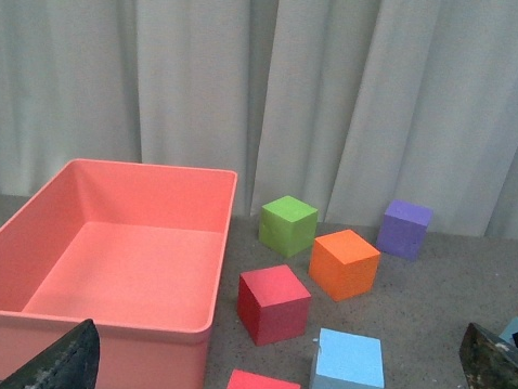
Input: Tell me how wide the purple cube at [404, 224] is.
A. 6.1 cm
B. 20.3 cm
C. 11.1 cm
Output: A. 6.1 cm
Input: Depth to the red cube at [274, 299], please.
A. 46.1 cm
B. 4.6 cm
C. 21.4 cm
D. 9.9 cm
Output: A. 46.1 cm
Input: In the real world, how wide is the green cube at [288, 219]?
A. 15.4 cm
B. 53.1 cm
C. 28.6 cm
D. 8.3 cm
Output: D. 8.3 cm
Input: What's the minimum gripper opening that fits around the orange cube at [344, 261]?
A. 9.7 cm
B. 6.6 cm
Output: A. 9.7 cm
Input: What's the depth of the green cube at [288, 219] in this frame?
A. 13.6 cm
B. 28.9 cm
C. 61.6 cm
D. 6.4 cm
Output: C. 61.6 cm
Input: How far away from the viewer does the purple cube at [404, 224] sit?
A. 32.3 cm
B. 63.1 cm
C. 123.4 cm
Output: B. 63.1 cm
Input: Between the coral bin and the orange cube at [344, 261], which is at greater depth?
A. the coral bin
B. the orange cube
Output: A. the coral bin
